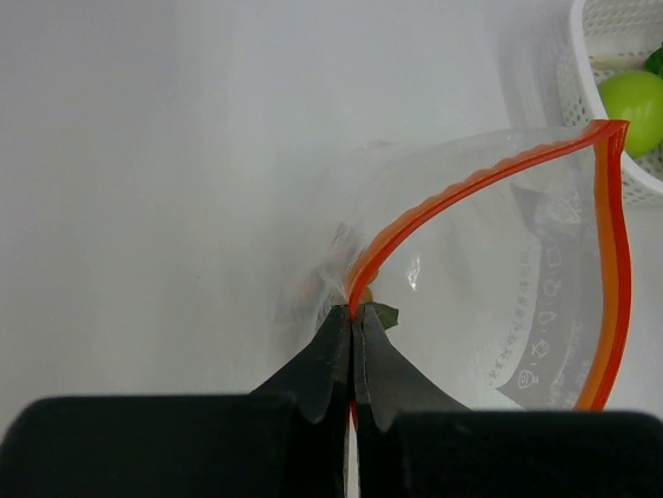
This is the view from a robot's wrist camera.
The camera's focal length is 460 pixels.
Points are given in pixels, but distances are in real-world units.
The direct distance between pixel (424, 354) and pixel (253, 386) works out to nineteen centimetres.
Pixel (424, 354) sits twenty-eight centimetres from the camera.
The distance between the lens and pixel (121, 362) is forty-one centimetres.
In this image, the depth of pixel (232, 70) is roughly forty-nine centimetres.
